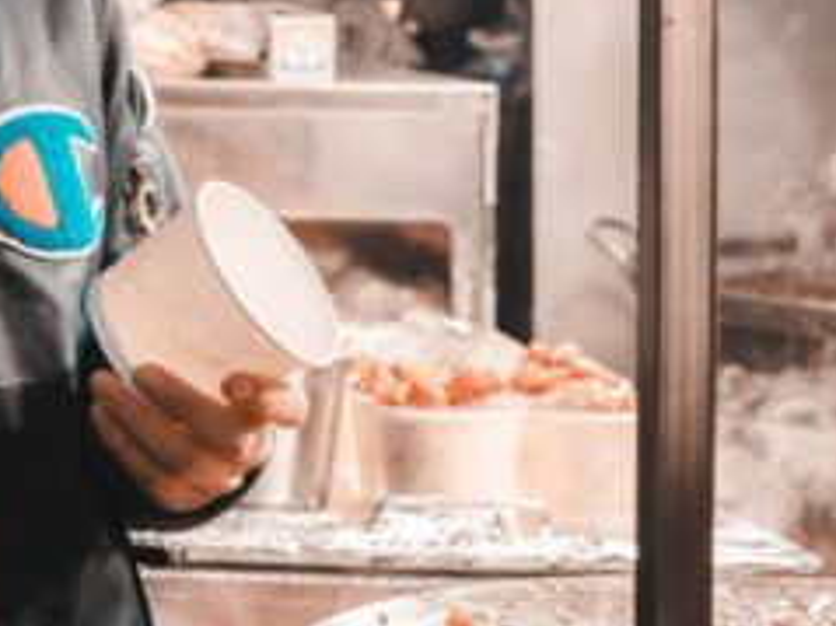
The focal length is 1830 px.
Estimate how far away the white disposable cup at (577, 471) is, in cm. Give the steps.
Endpoints: (575, 409), (575, 530)
Real span ≈ 20.3 cm
Span in the image = 530 − 409 = 121 px
Depth = focal length × real span ÷ span in the image = 1830 × 20.3 ÷ 121 = 307.0 cm
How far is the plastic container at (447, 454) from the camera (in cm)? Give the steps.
Endpoints: (376, 453), (521, 453)
Real span ≈ 24.3 cm
Span in the image = 521 − 376 = 145 px
Depth = focal length × real span ÷ span in the image = 1830 × 24.3 ÷ 145 = 306.7 cm
